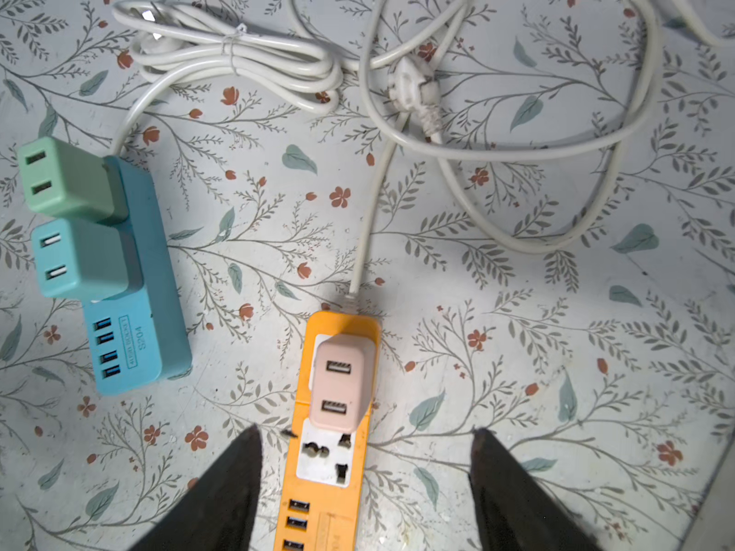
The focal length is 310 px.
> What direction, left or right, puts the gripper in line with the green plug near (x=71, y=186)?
left
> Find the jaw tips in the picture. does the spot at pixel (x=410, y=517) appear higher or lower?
lower
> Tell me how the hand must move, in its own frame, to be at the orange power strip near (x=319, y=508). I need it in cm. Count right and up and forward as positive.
[-2.7, -12.1, 4.6]
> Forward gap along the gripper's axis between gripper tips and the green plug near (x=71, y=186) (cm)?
12.4
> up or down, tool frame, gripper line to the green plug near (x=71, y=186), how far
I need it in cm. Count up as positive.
4.6
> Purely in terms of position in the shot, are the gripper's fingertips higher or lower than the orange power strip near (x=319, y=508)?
higher
